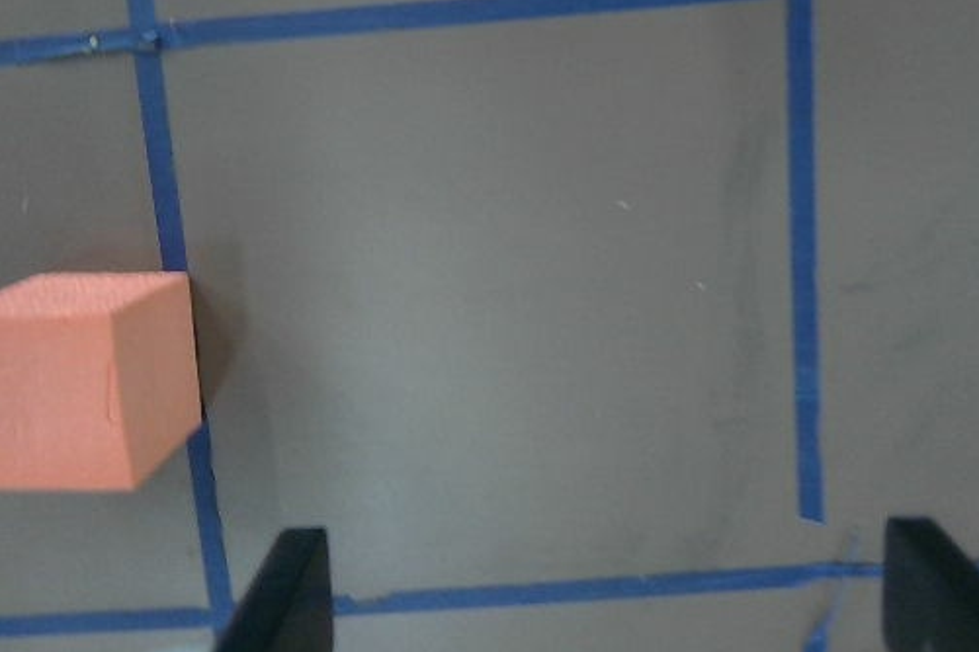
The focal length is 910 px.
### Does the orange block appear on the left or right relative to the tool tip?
Left.

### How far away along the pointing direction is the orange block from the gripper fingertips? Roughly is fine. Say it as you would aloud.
Fourteen centimetres.

